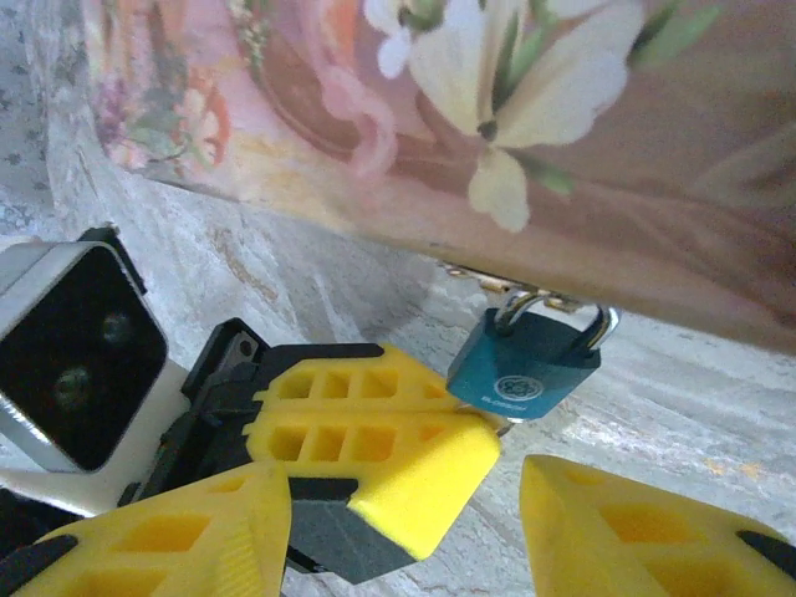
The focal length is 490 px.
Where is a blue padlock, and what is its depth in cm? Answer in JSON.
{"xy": [520, 361], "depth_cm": 9.7}
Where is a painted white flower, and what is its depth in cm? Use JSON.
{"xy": [562, 87], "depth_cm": 4.9}
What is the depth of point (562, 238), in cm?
5.1
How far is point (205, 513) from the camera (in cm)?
7.1
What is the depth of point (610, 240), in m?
0.05
